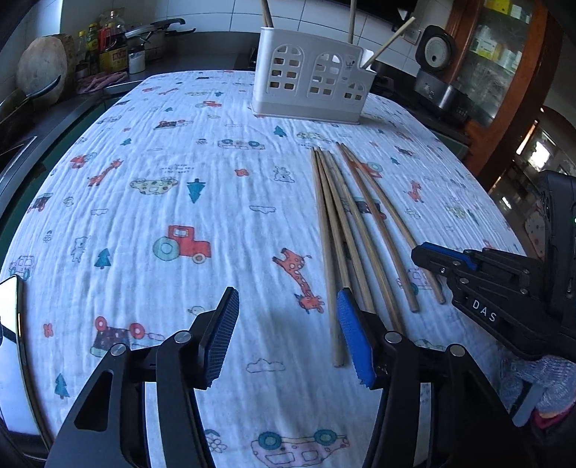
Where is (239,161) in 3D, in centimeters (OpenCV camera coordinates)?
(-5.2, -7.7, 23.3)

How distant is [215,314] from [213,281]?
0.06 meters

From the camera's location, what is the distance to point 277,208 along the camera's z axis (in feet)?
0.66

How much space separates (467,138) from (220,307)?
127.0 cm

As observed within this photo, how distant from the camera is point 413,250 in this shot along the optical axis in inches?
7.30

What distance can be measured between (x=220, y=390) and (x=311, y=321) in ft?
0.24

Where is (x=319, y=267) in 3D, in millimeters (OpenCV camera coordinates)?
(23, 25, 169)

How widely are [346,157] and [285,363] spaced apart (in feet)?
0.79

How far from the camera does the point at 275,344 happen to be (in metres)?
0.13

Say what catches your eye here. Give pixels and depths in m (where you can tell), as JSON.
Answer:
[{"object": "cartoon-print cloth", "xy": [174, 180], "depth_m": 0.200}, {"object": "white utensil holder", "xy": [312, 80], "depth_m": 0.285}, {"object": "round wooden block", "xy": [40, 65]}, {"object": "wooden cabinet", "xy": [509, 50]}, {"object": "rice cooker", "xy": [435, 50]}]

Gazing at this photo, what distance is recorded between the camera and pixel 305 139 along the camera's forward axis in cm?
29.1

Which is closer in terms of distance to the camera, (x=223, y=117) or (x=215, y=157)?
(x=215, y=157)

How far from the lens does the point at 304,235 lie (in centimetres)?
18.6

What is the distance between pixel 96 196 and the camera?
0.554 feet

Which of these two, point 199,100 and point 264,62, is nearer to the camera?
point 264,62

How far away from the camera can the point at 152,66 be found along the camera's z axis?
58.8 centimetres

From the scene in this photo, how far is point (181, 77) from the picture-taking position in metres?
0.44
